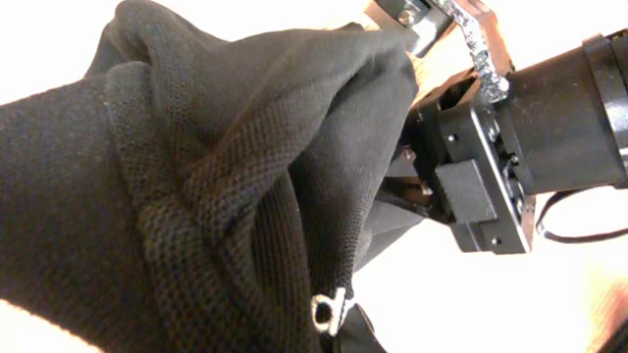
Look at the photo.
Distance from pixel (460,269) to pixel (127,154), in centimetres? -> 29.2
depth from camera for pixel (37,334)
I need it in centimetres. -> 20.6
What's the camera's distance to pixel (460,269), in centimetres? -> 29.0
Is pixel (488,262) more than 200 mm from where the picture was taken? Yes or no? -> yes
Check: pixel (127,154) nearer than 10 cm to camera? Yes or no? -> yes
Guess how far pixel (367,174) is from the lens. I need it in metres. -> 0.118
